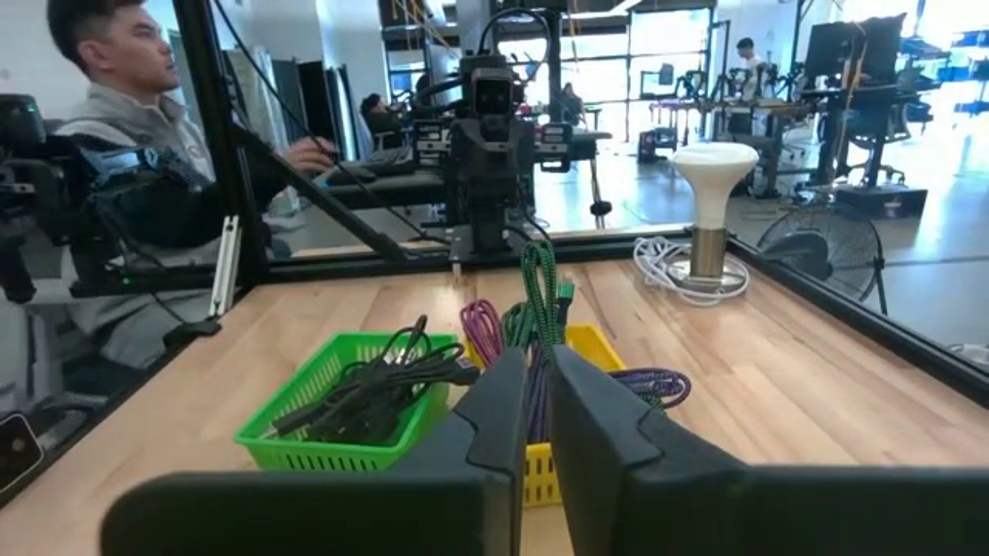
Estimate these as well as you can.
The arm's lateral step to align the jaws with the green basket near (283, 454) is 13.6 cm left.
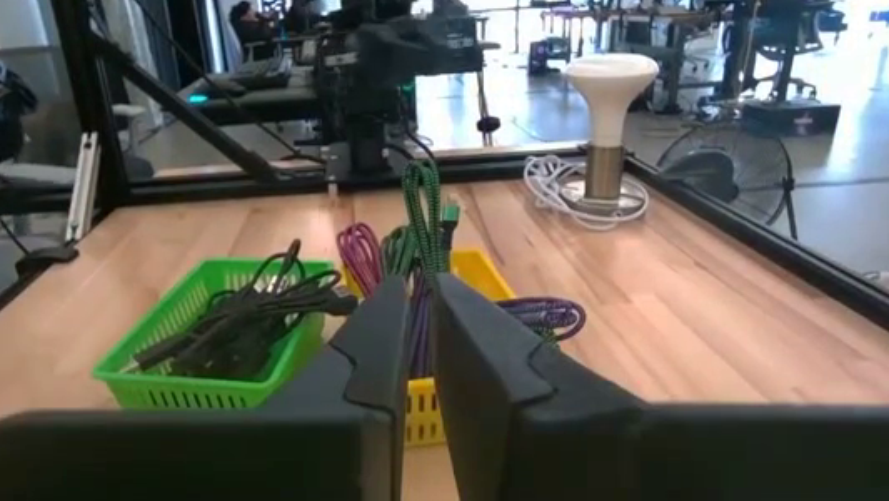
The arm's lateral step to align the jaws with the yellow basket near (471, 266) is 6.6 cm right.
